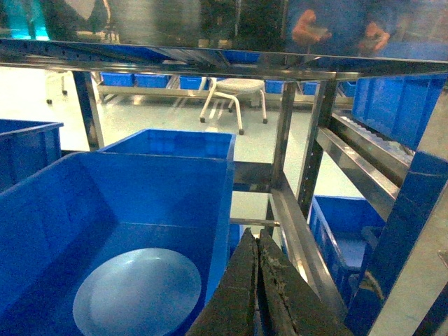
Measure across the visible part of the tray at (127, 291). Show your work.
Real size ~ 18.8 cm
Endpoints: (77, 291), (201, 291)
Apparent size = 201 - 77 = 124 px
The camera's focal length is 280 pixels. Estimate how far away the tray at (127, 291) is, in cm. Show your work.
Depth = focal length * real size / apparent size = 280 * 18.8 / 124 = 42.5 cm
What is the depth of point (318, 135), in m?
0.880
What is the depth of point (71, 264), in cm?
50.4
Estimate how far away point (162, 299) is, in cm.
43.9
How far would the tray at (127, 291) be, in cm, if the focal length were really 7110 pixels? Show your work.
Depth = focal length * real size / apparent size = 7110 * 18.8 / 124 = 1078.0 cm
